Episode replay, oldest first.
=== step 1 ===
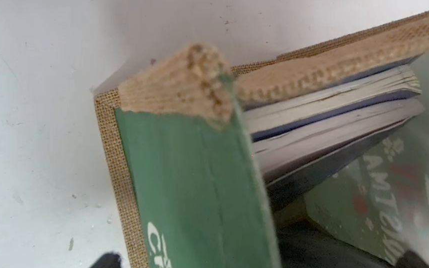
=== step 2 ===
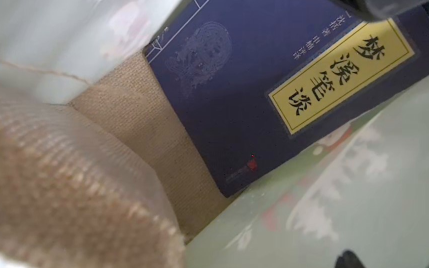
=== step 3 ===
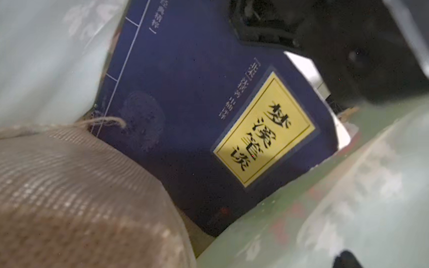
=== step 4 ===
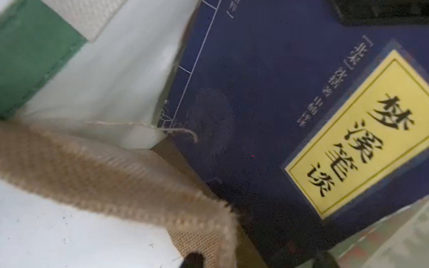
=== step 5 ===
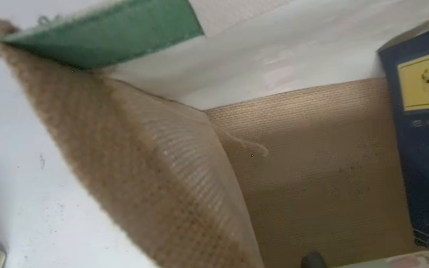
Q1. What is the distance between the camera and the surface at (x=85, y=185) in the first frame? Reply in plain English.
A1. Depth: 27.6 centimeters.

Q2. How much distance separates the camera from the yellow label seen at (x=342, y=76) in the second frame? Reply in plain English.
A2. Approximately 22.1 centimeters.

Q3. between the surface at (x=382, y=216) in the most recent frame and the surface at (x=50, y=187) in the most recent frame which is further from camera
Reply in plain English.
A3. Farther: the surface at (x=50, y=187) in the most recent frame

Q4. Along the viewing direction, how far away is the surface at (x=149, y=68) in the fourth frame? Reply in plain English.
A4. It's about 19.0 centimeters away.

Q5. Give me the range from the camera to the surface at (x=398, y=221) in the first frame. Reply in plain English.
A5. The depth is 23.0 centimeters.

